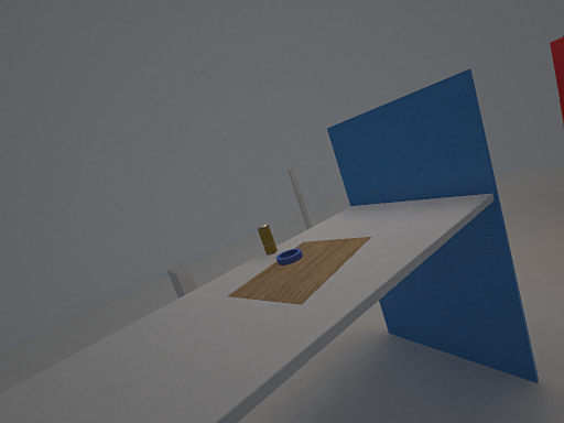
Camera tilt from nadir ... 81°
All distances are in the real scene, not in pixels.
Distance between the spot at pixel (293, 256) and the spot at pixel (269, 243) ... 213 millimeters
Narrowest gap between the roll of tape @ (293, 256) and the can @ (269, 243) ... 109 millimeters
